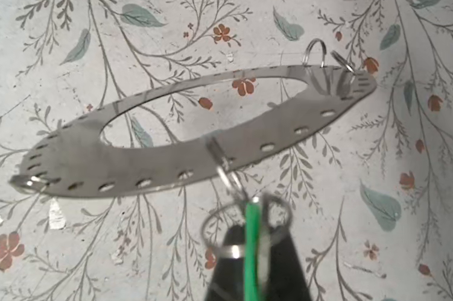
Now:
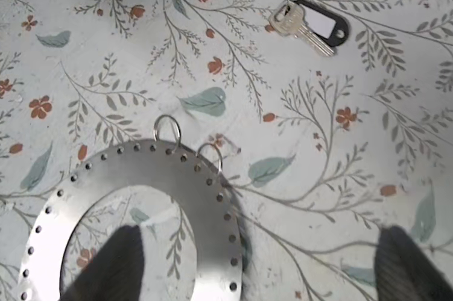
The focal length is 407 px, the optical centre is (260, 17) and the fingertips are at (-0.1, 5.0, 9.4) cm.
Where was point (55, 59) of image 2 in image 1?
[278, 47]
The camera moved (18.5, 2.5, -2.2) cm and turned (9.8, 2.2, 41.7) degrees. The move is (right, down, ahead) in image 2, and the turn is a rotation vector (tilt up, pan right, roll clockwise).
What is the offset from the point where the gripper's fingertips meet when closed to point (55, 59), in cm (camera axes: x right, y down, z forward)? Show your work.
Same point in image 1: (278, 47)
Lens distortion: small
Without the rotation = (278, 47) rotated by (-9.8, -2.2, -41.7) degrees = (304, 98)
Parallax in x = 304 - 55 = 249 px
Pixels from centre = 304 - 260 = 44 px
Depth = (focal length * move right - pixels from centre * move ahead) / parallax = (407 * 18.5 - 44 * (-2.2)) / 249 = (7529.5 - (-96.8)) / 249 = 7626.3 / 249 = 30.6 cm
Right of the camera: about -15.3 cm
Down from the camera: about 3.0 cm
Offset = (right, down, depth) - fingertips = (-15.3, 3.0, 30.6) - (-0.1, 5.0, 9.4) = (-15.2, -2.0, 21.2) cm
Would the fingertips close on that exact spot? no
